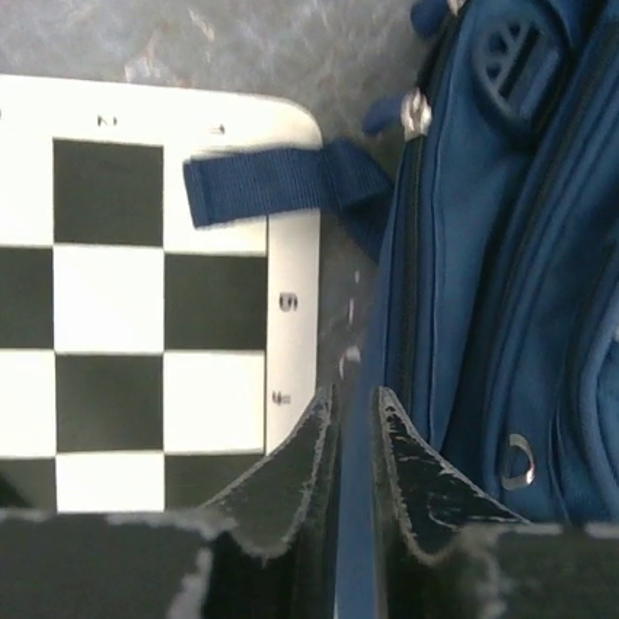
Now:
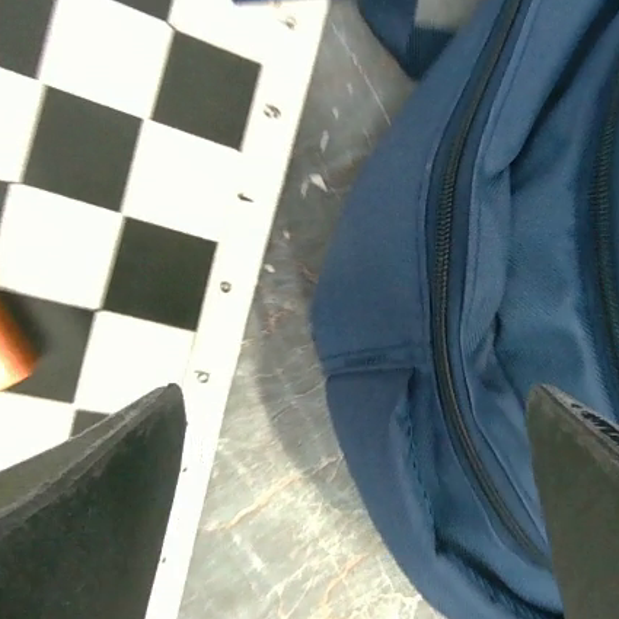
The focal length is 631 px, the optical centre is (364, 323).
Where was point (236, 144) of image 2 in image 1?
[260, 344]
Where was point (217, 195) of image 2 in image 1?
[251, 404]
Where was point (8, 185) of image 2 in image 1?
[54, 459]
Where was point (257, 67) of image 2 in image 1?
[262, 261]
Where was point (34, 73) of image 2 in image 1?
[50, 344]
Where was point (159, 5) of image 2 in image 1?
[153, 236]
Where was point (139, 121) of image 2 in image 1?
[159, 358]
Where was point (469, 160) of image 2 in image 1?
[491, 405]
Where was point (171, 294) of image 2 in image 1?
hidden
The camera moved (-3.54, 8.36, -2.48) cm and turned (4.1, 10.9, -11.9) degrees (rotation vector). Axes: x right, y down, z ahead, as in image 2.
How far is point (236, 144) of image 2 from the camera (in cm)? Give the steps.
In image 1: (260, 344)
Lens distortion: small
With the camera's turn undone = (260, 344) rotated by (-4.1, -10.9, 11.9) degrees = (124, 355)
Disparity in y = 355 − 144 = 211 px
Pixels from centre = 355 − 323 = 32 px
Depth = (focal length × move down − pixels from centre × move ahead) / disparity = (631 × 8.36 − 32 × (-2.48)) / 211 = (5275.16 − (-79.36)) / 211 = 5354.52 / 211 = 25.4 cm
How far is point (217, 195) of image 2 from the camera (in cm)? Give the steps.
In image 1: (251, 404)
Lens distortion: small
With the camera's turn undone = (251, 404) rotated by (-4.1, -10.9, 11.9) degrees = (99, 416)
Disparity in y = 416 − 195 = 221 px
Pixels from centre = 416 − 323 = 93 px
Depth = (focal length × move down − pixels from centre × move ahead) / disparity = (631 × 8.36 − 93 × (-2.48)) / 221 = (5275.16 − (-230.64)) / 221 = 5505.8 / 221 = 24.9 cm
